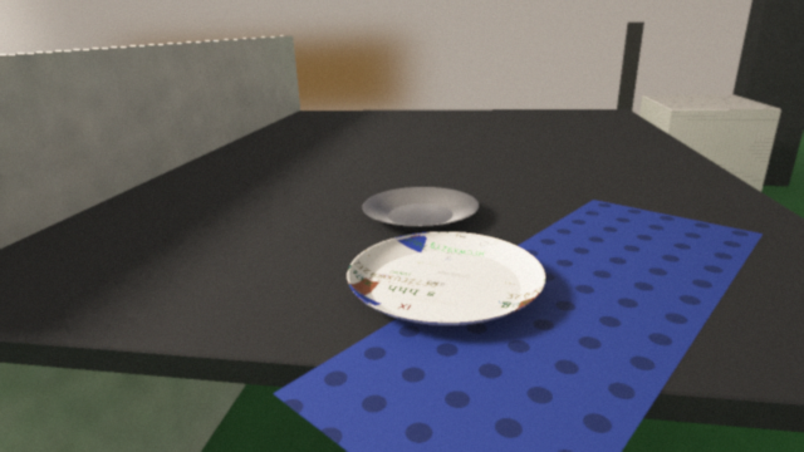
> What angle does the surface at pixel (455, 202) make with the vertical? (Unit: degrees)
65°
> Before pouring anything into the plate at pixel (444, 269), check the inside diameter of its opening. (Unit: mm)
211 millimetres
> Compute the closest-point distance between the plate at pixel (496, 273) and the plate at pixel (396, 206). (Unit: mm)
29 millimetres
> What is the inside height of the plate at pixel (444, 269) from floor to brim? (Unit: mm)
16 millimetres
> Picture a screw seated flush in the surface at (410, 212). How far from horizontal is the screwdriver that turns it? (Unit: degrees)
90°
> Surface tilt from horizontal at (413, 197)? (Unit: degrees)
23°
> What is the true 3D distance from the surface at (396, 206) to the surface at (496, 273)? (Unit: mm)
268 millimetres
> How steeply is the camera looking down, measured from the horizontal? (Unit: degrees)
22°
